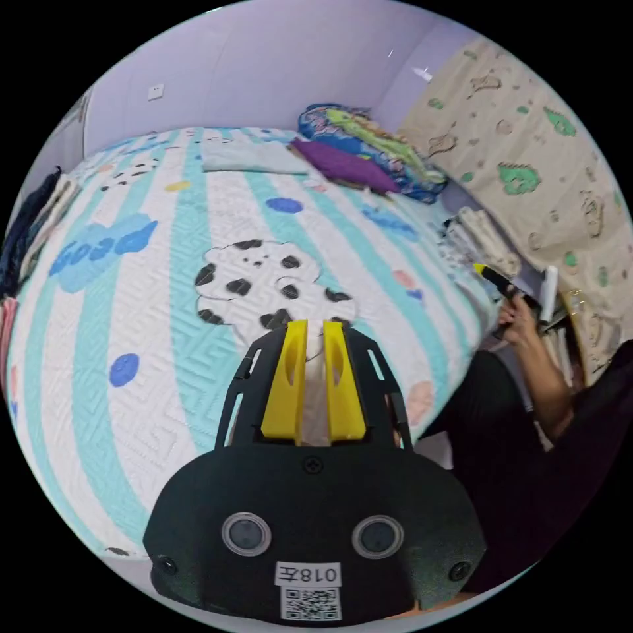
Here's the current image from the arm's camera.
Q1. Please tell me the depth of the spot at pixel (467, 400) as seen from the camera. No need to be exact. Answer in a sentence.
A1. Its depth is about 28 centimeters.

Q2. Is the spot at pixel (367, 250) less than 10 centimeters out from the lens? Answer yes or no.
A2. No

Q3. Which one is more distant from the lens: the spot at pixel (428, 218) or the spot at pixel (182, 291)? Answer in a sentence.
A3. The more distant is the spot at pixel (428, 218).

Q4. Give me the range from the camera to the spot at pixel (379, 325). No need to be exact. Tell me briefly.
A4. Depth: 25 centimeters.

Q5. Tell me the distance from the viewpoint to the spot at pixel (172, 349). No need to be exact. Tell me briefly.
A5. About 14 centimeters from the camera.

